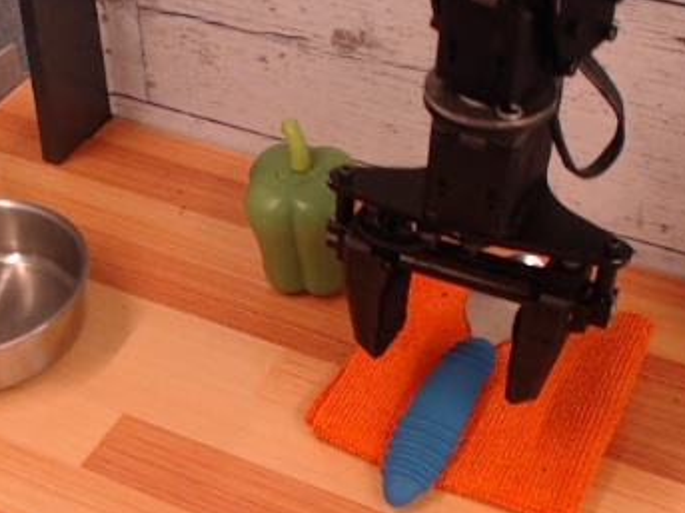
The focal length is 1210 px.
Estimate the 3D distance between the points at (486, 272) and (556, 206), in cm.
3.1
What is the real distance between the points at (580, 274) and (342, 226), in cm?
8.3
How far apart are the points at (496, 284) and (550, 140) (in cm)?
5.0
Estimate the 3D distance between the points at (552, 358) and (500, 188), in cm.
6.3
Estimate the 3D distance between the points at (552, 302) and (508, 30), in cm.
9.0
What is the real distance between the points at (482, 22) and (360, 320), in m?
0.122
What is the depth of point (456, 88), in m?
0.359
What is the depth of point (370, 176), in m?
0.408
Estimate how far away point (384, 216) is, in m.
0.410
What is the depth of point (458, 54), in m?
0.352
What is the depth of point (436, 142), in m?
0.372
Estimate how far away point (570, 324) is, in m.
0.396
